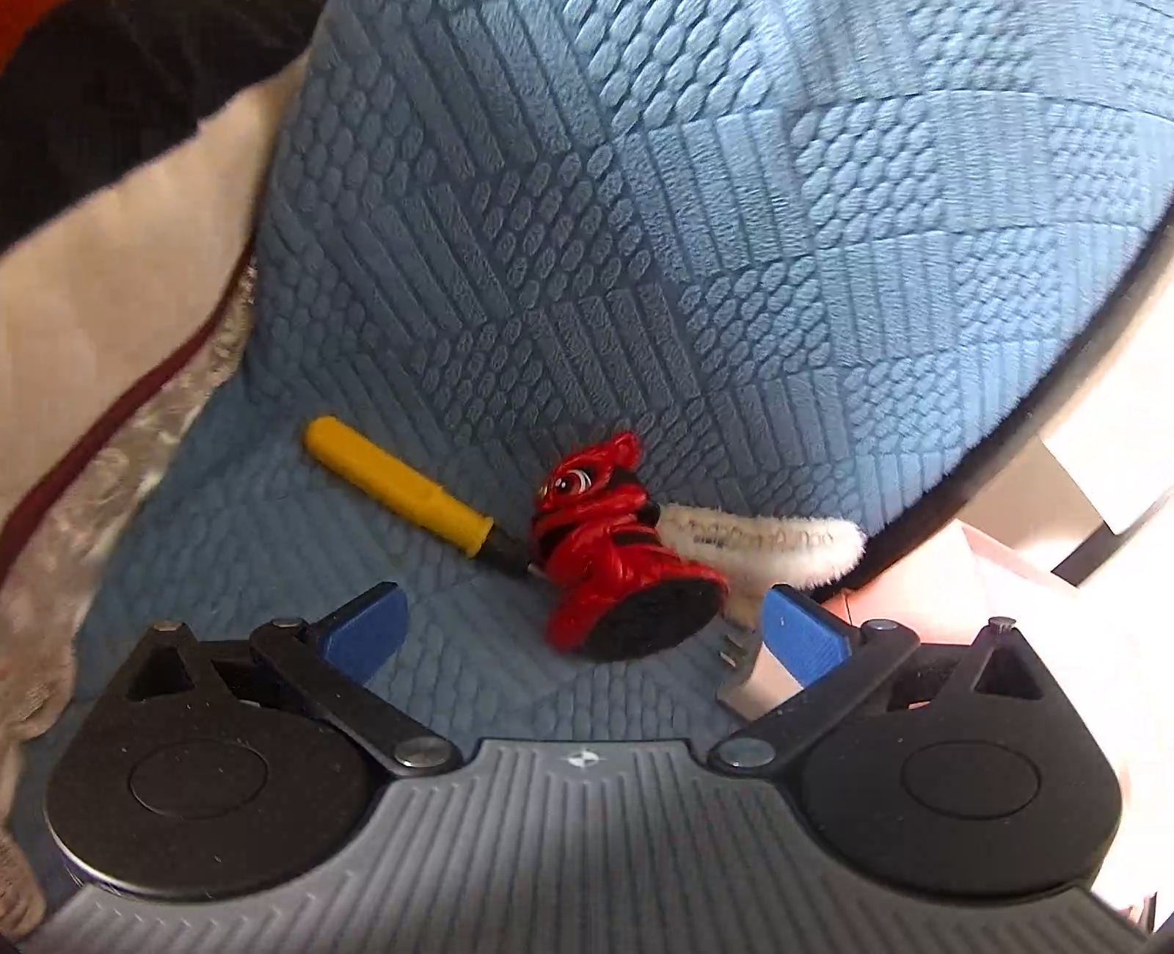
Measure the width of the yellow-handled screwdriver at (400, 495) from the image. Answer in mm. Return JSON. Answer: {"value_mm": 20}
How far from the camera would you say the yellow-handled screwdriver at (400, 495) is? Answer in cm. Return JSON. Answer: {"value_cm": 23}
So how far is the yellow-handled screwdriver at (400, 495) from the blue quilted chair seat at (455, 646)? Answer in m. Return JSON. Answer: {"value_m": 0.07}
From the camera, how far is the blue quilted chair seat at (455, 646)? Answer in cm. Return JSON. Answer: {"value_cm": 21}
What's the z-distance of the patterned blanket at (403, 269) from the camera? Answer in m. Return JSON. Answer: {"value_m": 0.19}
